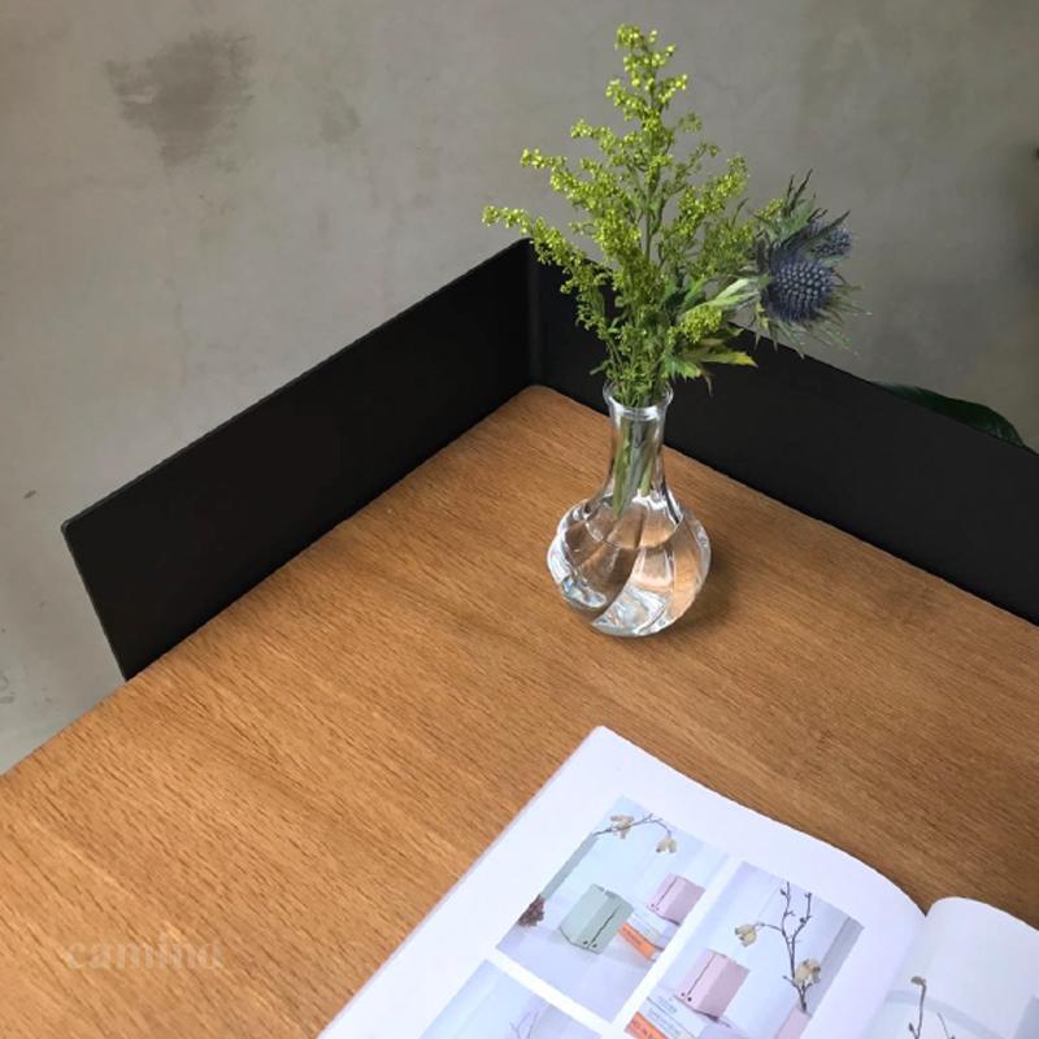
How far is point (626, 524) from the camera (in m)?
0.875
